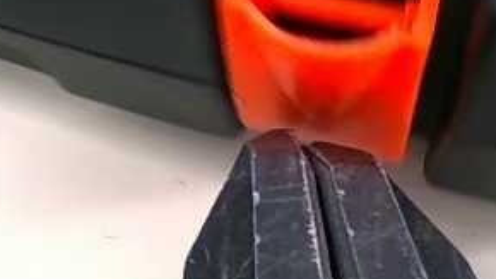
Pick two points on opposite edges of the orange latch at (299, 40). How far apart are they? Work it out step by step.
True size ≈ 2.7 cm
Endpoints: (219, 23), (422, 68)
Apparent size = √((422 - 219)² + (68 - 23)²) = 208 px
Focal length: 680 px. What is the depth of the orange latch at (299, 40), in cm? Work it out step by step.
Distance from the camera = focal length · true size / apparent size = 680 · 2.7 / 208 = 8.8 cm
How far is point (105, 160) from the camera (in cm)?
13.1
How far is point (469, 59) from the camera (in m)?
0.083
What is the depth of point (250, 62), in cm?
9.2
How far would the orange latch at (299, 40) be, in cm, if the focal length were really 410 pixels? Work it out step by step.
Distance from the camera = focal length · true size / apparent size = 410 · 2.7 / 208 = 5.3 cm
